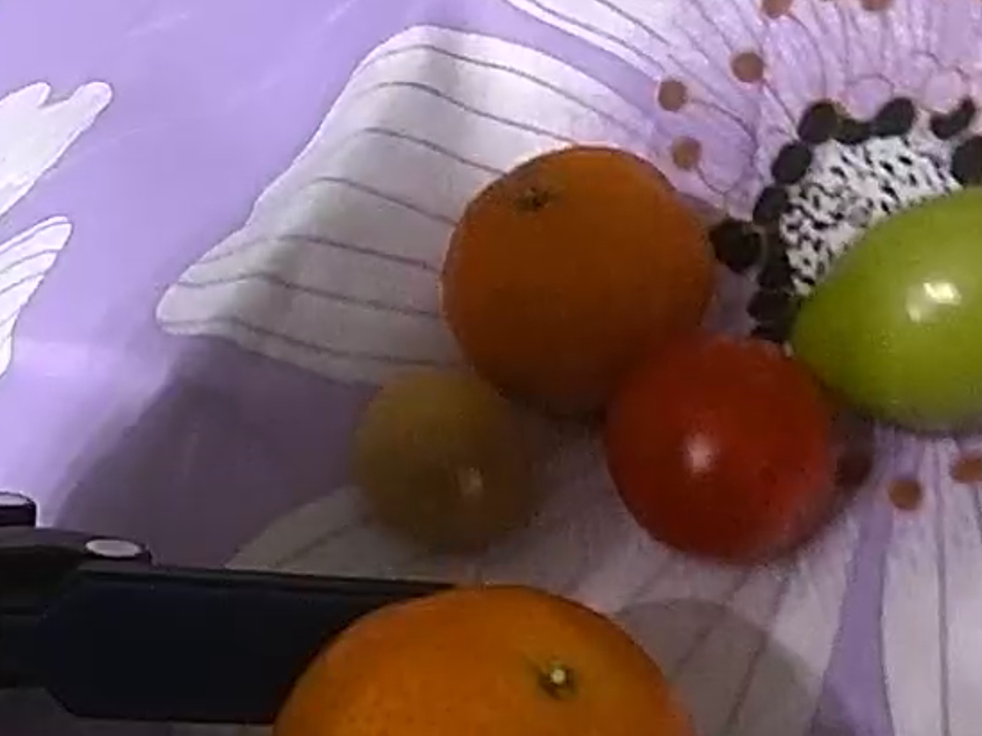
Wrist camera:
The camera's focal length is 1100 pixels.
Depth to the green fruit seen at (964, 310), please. 13 cm.
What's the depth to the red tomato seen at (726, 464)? 14 cm.
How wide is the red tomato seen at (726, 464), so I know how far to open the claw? 3 cm.
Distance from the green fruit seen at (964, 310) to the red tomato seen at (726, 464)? 4 cm.
